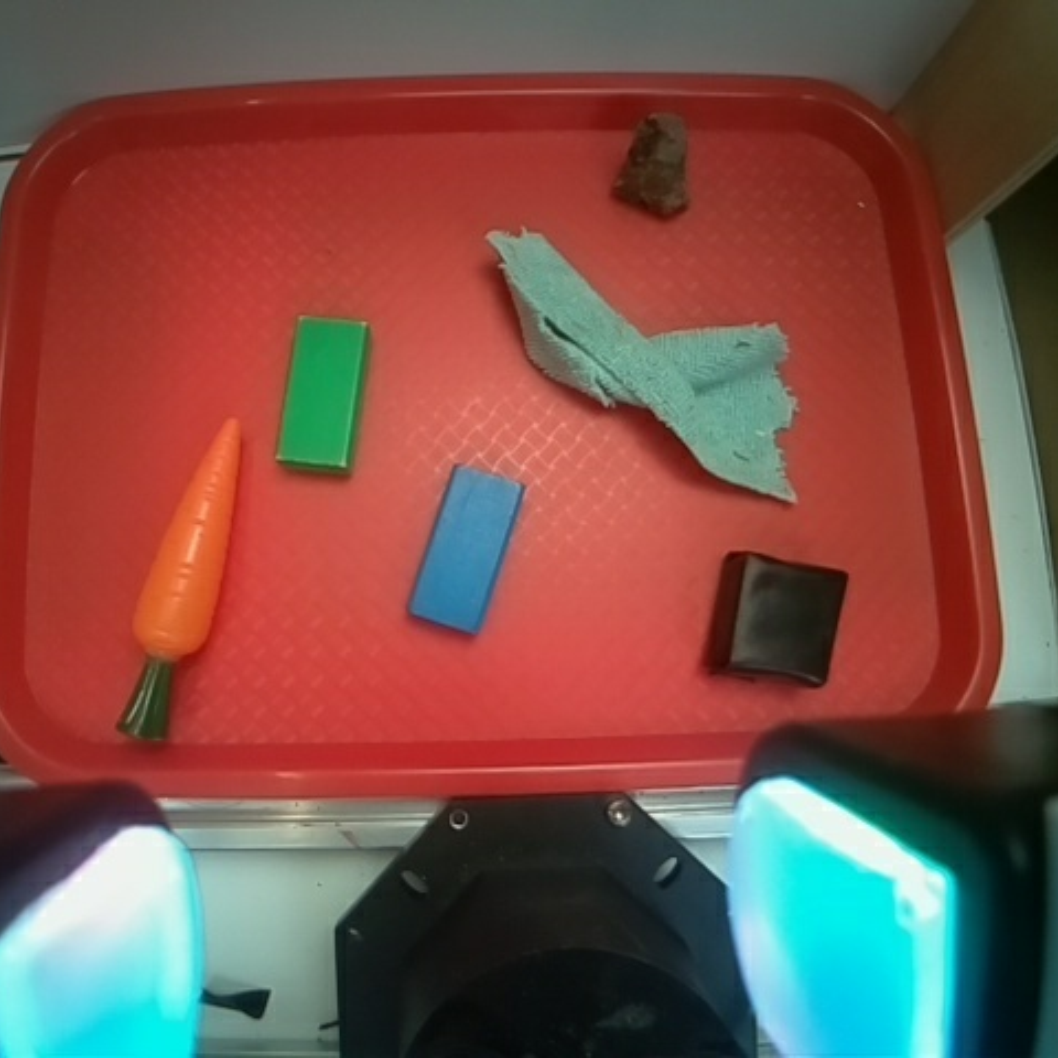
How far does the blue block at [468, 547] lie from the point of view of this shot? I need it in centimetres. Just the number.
28.3
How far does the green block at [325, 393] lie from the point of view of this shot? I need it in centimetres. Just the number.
29.1
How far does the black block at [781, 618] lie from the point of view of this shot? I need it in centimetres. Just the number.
27.4
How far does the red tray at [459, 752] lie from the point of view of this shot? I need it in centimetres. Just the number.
28.3
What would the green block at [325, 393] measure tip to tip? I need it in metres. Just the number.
0.062
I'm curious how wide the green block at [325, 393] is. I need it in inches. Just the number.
1.2
